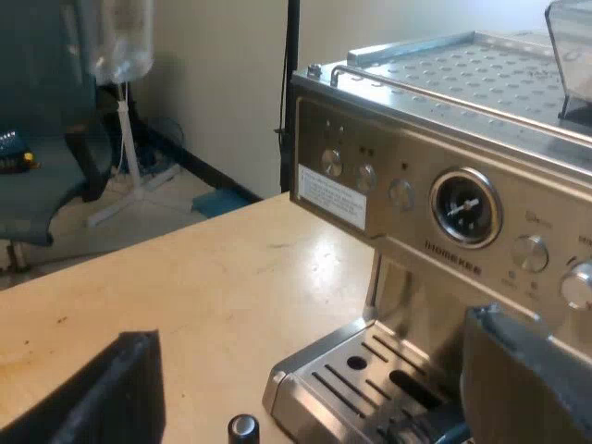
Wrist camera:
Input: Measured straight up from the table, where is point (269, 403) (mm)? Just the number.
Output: 22
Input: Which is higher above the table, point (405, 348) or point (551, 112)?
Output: point (551, 112)
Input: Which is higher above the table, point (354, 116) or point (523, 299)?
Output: point (354, 116)
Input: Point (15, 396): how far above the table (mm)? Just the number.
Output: 0
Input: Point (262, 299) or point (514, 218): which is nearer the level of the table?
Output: point (262, 299)
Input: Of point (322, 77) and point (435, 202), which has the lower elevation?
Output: point (435, 202)
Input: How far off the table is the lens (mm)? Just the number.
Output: 416
